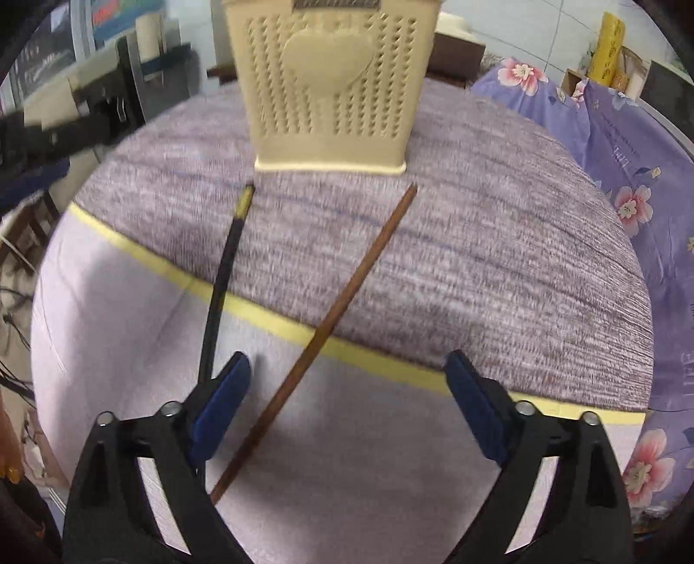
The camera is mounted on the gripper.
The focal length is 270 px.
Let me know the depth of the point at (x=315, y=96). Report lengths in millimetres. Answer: roughly 155 millimetres
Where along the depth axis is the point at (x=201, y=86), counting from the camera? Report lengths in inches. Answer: roughly 26.8 inches
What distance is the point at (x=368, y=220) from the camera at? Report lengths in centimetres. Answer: roughly 18.1 centimetres
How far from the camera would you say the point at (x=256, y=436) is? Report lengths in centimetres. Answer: roughly 10.5 centimetres
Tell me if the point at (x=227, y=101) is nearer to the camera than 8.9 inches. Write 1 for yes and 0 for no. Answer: 0
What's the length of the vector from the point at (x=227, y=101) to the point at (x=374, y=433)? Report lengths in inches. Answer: roughly 18.4 inches
